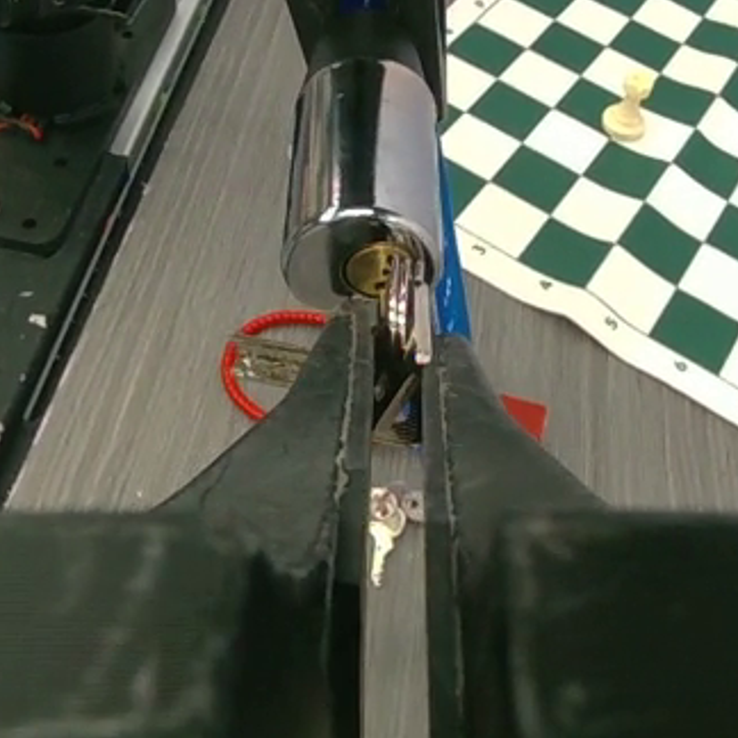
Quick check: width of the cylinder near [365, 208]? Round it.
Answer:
2 cm
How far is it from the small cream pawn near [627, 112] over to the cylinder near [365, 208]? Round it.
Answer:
43 cm
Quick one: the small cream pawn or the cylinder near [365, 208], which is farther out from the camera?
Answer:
The small cream pawn
